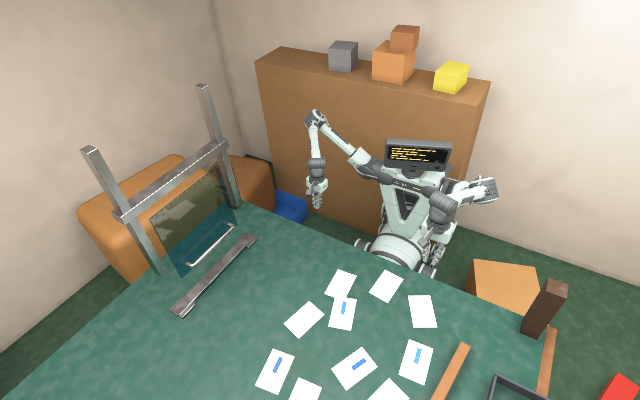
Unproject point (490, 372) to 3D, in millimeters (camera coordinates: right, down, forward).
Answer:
(589, 596, 1243)

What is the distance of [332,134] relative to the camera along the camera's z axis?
1.729 m

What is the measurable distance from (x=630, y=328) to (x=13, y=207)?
11.913ft

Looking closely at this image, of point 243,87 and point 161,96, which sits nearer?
point 161,96

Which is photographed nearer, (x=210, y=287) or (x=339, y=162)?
(x=210, y=287)

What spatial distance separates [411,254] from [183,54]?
2179 mm

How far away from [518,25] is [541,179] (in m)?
0.932

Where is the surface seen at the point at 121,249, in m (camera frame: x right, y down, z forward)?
(-1.148, 0.286, 2.082)

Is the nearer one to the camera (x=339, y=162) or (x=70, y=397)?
(x=70, y=397)

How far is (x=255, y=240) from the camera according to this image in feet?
5.722

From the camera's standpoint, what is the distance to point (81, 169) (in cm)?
230.3

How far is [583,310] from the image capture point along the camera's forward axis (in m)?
2.212

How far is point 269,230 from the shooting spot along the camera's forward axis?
180.2cm

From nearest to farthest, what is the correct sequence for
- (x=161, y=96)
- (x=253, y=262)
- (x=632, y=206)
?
(x=253, y=262) < (x=632, y=206) < (x=161, y=96)

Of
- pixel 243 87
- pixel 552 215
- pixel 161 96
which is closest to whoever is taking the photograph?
pixel 552 215

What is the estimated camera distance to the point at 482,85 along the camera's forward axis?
190.0cm

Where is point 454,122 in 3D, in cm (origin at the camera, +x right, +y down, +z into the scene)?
(69.6, -40.1, 186.3)

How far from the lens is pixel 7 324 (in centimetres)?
221.5

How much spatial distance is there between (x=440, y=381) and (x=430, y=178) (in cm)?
80.5

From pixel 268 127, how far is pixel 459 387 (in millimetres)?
2034

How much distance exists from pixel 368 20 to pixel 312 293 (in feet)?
5.440

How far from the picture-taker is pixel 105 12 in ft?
7.000

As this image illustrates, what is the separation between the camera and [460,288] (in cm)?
237.7
